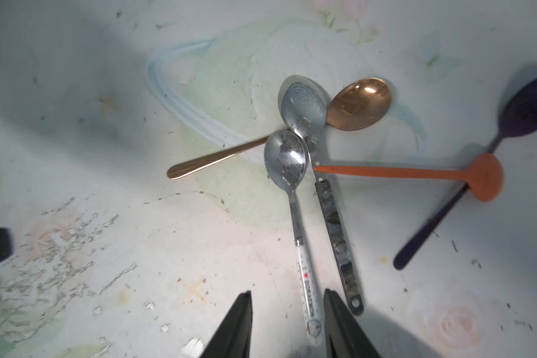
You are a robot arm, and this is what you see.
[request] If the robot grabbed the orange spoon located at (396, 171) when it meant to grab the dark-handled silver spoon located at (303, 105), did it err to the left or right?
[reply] right
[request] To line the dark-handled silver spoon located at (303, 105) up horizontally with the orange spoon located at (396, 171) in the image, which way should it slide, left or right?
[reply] right
